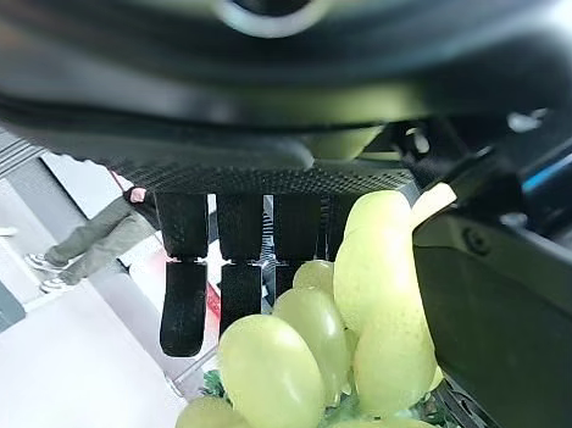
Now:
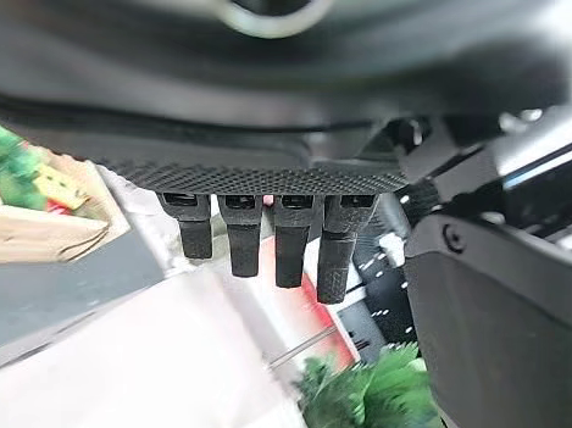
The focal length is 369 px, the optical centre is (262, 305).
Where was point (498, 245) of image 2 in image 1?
on the gripper
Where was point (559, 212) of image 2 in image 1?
on the gripper
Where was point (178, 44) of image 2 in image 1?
on the gripper
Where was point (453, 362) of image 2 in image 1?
on the gripper
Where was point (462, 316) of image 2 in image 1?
on the gripper
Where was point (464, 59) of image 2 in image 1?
on the gripper
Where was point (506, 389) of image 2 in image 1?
on the gripper
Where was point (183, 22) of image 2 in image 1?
on the gripper
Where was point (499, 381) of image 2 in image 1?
on the gripper
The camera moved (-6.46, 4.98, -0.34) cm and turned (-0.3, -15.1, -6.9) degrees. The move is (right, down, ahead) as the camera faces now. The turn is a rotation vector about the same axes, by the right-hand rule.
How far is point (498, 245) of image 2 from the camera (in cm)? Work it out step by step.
Same point in image 1: it moves with the camera, so can't triangulate
Depth by eye ≈ 5.5 cm
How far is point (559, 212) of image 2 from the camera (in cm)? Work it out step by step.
Same point in image 1: it moves with the camera, so can't triangulate
Depth by eye ≈ 5.2 cm
